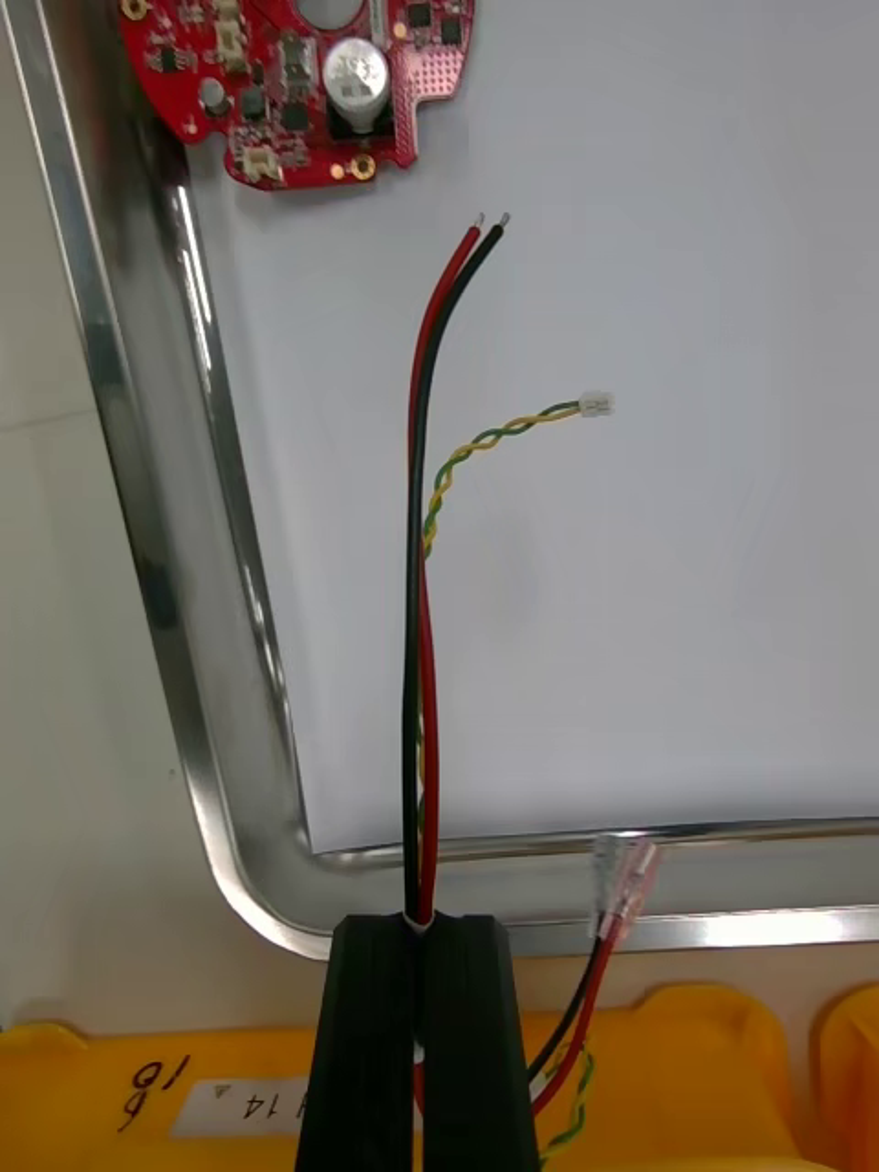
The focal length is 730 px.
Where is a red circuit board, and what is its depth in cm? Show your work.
Position in the image: (174, 55)
Opposite edges: (147, 95), (451, 95)
Apparent size = 451 - 147 = 304 px
Physical size ~ 7.9 cm
Distance from the camera = focal length * physical size / apparent size = 730 * 7.9 / 304 = 19.0 cm
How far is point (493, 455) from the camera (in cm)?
20.6
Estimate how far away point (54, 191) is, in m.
0.178
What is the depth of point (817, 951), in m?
0.230
